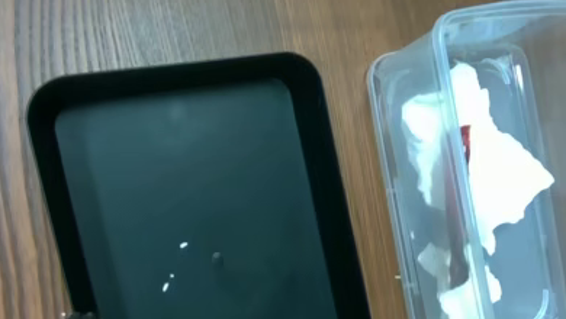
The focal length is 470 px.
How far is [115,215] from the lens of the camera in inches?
13.13

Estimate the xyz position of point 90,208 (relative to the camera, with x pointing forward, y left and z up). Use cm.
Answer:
(32.9, 12.6, -3.3)

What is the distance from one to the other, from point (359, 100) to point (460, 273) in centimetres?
16.5

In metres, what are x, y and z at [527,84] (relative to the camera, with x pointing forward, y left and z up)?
(0.452, -0.248, 0.076)

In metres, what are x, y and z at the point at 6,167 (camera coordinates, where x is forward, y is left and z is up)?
(0.317, 0.172, -0.005)

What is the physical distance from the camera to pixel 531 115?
45.2 cm

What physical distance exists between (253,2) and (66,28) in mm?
134

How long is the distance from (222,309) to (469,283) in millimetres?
185

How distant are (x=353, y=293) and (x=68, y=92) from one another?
249 mm

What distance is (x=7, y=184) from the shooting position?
31.6 cm

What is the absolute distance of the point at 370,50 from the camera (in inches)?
16.13

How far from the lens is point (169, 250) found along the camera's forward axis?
34.3 cm

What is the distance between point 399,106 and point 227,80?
14.2 centimetres

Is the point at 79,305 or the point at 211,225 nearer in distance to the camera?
the point at 79,305

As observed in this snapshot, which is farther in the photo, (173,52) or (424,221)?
(424,221)

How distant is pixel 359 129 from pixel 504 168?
149mm

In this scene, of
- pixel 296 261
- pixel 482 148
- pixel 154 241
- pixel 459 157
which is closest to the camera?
pixel 459 157

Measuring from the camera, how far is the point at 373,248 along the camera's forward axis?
0.396m

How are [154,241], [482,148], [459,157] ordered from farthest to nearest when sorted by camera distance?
[482,148] → [154,241] → [459,157]

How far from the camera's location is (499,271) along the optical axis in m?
0.437

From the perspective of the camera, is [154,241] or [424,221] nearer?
[154,241]

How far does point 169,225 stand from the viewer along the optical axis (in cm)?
34.4

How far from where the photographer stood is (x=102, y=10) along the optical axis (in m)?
0.342
